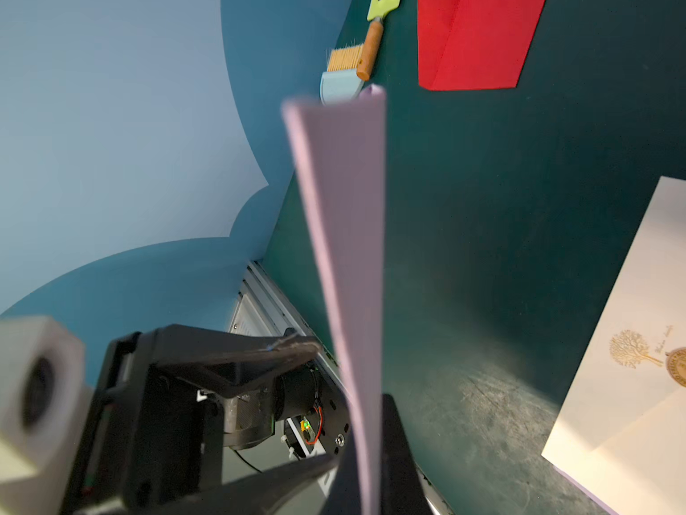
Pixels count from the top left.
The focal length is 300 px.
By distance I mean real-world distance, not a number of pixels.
[request] So how far is the spot at pixel (288, 297) from the spot at pixel (379, 492)?
[reply] They're about 0.510 m apart.
[request] So how far is the spot at pixel (635, 393) from the spot at pixel (458, 167)?
[reply] They're about 0.241 m apart.
[request] So how far is the spot at pixel (80, 160) from the spot at pixel (71, 80)?
[reply] They're about 0.102 m apart.
[request] What distance is the spot at pixel (379, 492) from the camera at?
[reply] 0.066 m from the camera.
